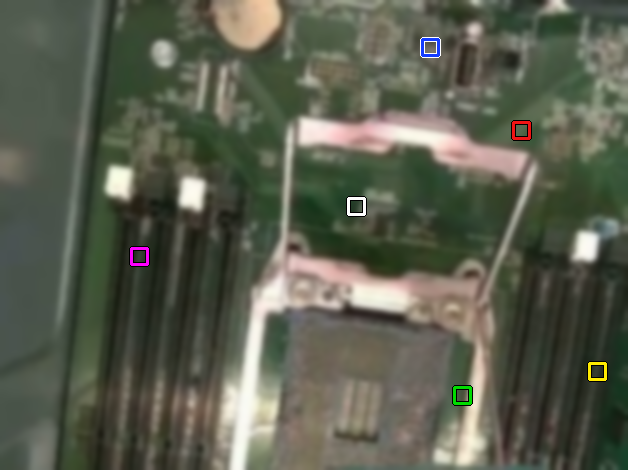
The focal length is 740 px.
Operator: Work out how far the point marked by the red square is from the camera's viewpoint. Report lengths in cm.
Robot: 22.5 cm.
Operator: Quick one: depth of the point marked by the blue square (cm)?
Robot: 22.6 cm.
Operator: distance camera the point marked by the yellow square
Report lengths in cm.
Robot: 22.3 cm.
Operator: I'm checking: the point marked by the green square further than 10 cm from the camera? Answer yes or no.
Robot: Yes.
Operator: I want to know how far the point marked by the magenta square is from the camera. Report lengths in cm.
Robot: 23.1 cm.
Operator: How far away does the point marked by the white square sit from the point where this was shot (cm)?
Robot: 22.9 cm.
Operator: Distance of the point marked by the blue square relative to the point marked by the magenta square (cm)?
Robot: 11.0 cm.
